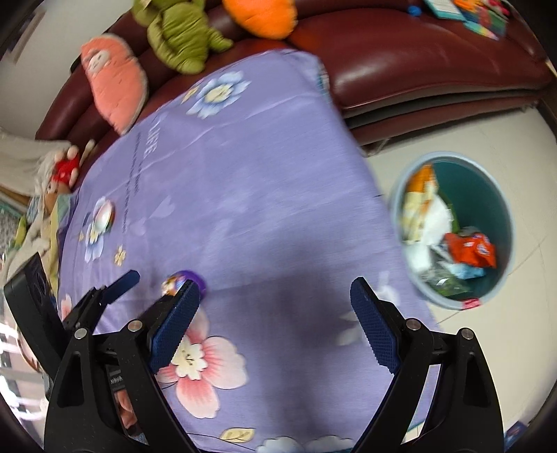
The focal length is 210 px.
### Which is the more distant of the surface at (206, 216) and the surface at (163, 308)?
Comparing how far the surface at (206, 216) and the surface at (163, 308) are from the camera, the farther is the surface at (206, 216).

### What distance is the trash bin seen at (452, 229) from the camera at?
In camera coordinates, the trash bin seen at (452, 229) has a depth of 12 in.

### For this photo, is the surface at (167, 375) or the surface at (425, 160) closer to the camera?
The surface at (167, 375) and the surface at (425, 160) differ in depth, and the closer of them is the surface at (167, 375).

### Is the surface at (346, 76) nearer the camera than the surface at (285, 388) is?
no

